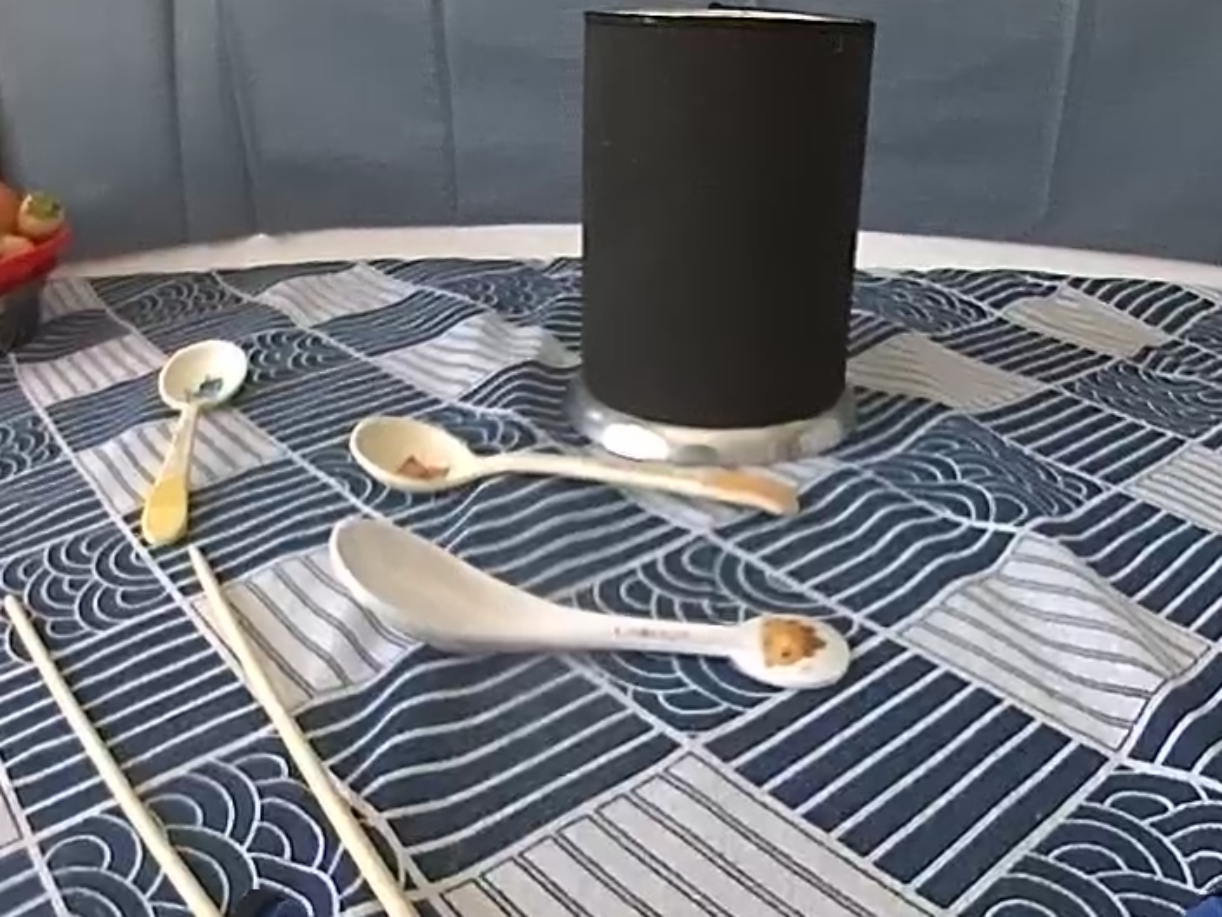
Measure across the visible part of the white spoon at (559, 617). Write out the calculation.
Actual size ≈ 13.3 cm
Edges: (335, 566), (836, 682)
Size in pixels = √((836 − 335)² + (682 − 566)²) = 514 px
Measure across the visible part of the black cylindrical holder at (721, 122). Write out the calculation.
Actual size ≈ 9.7 cm
Edges: (584, 230), (854, 240)
Size in pixels = √((854 − 584)² + (240 − 230)²) = 270 px
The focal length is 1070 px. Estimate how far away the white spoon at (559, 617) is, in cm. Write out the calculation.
Distance from the camera = focal length × actual size / size in pixels = 1070 × 13.3 / 514 = 27.7 cm
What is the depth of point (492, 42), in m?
0.602
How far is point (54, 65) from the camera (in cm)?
59.0
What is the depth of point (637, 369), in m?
0.383
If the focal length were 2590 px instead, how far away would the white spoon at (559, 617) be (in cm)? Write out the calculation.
Distance from the camera = focal length × actual size / size in pixels = 2590 × 13.3 / 514 = 67.0 cm
